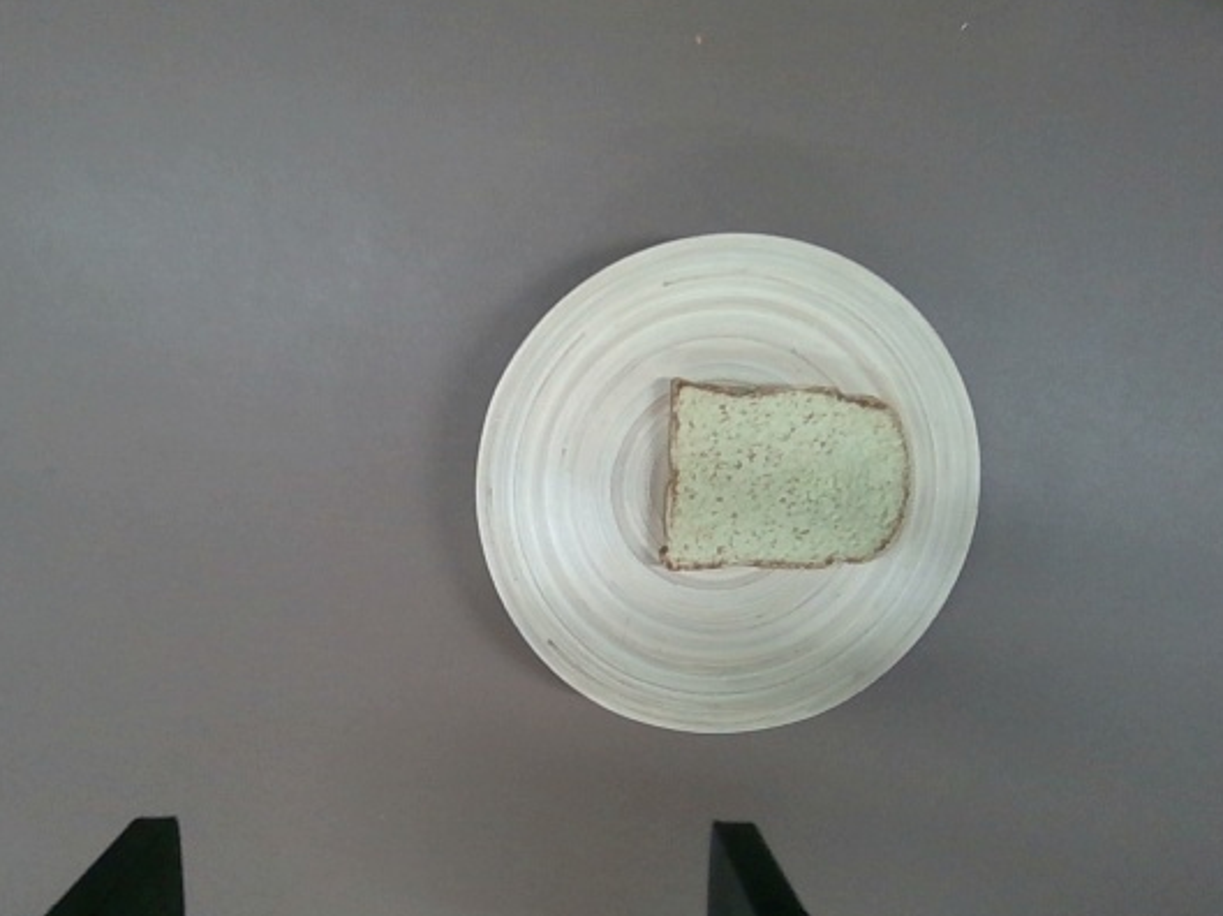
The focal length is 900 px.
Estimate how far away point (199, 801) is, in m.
0.625
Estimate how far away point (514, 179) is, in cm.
54.7
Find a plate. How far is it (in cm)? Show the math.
Location: (729, 651)
Edge pixels: (477, 483), (976, 483)
Span in the image = 976 - 477 = 499 px
Real span ~ 30.3 cm
Depth = focal length * real span / span in the image = 900 * 30.3 / 499 = 54.6 cm
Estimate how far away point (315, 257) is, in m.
0.557
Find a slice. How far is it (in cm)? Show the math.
Location: (789, 477)
Edge pixels: (671, 474), (906, 487)
Span in the image = sqrt((906 - 671)**2 + (487 - 474)**2) = 235 px
Real span ~ 14.0 cm
Depth = focal length * real span / span in the image = 900 * 14.0 / 235 = 53.6 cm
